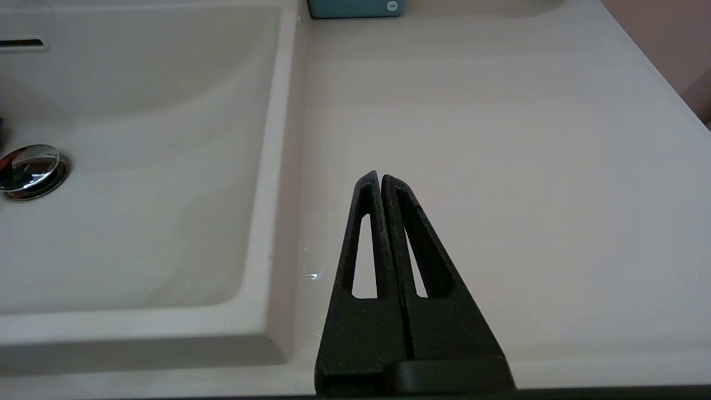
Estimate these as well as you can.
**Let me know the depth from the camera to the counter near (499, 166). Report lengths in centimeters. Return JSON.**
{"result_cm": 31.3}

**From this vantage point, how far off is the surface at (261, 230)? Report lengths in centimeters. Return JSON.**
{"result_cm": 21.5}

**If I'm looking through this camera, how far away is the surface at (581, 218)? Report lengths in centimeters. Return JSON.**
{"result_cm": 28.5}

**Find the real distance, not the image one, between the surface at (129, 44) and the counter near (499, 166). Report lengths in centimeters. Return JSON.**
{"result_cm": 39.4}

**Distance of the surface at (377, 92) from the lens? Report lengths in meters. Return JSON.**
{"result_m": 0.364}

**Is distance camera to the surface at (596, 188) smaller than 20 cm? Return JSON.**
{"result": false}

